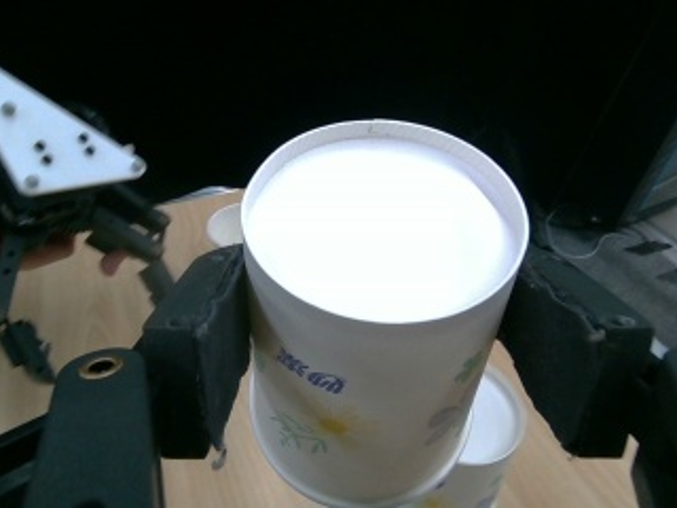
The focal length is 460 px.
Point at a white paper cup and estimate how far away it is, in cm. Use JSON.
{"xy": [386, 221], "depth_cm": 8.8}
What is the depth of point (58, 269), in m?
0.49
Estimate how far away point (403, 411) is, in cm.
8.4
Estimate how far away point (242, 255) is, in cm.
9.3
